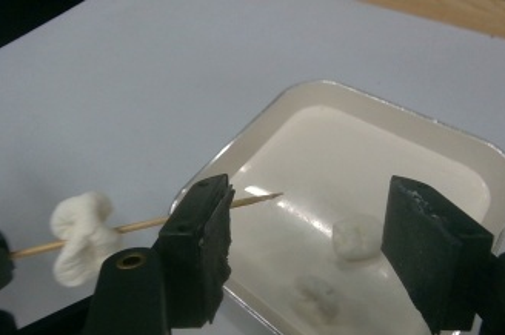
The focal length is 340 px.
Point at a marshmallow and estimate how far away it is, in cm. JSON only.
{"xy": [93, 242], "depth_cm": 10.7}
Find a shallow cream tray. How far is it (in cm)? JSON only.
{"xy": [322, 149], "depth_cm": 21.9}
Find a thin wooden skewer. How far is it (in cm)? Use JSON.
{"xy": [265, 197], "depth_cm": 20.3}
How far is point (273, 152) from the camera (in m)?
0.222
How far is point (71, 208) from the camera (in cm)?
10.8
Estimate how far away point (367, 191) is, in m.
0.197
